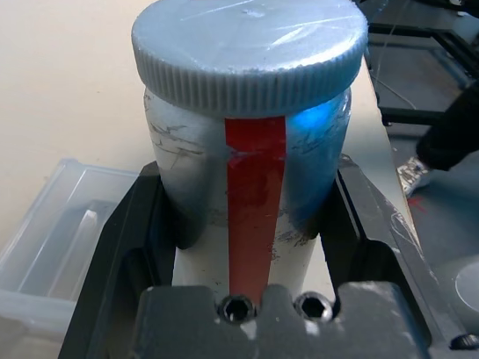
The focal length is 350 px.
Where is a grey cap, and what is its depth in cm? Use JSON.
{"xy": [274, 49], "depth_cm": 6.6}
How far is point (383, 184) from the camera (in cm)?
27.6
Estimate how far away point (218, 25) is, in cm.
7.5
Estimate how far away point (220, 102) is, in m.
0.07
